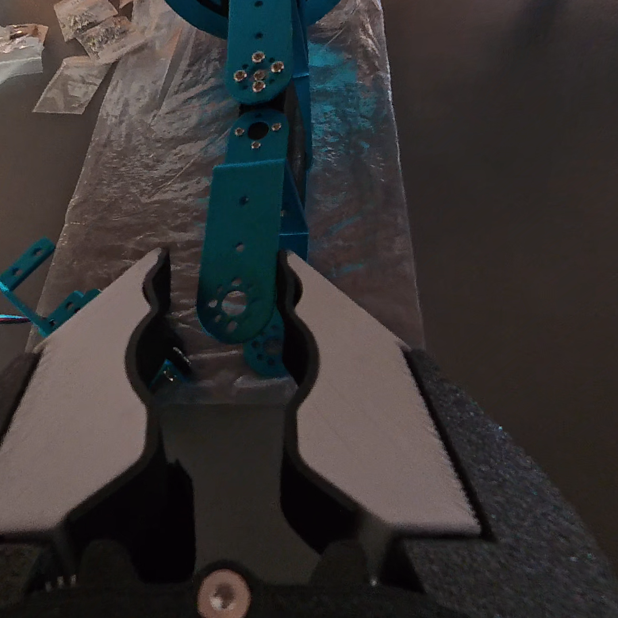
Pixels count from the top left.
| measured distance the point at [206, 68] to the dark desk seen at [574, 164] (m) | 0.209 |
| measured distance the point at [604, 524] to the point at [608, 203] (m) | 0.127 |
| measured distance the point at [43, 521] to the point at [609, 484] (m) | 0.171 |
